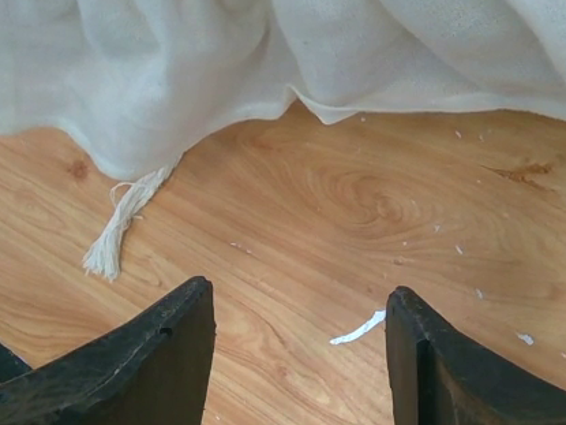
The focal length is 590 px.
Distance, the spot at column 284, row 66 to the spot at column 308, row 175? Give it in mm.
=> 83
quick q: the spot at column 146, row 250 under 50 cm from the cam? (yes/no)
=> yes
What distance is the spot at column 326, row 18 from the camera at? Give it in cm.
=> 18.8
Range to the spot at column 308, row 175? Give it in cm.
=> 29.8
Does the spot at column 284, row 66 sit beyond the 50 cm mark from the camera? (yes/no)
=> no
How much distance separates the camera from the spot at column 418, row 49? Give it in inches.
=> 7.8
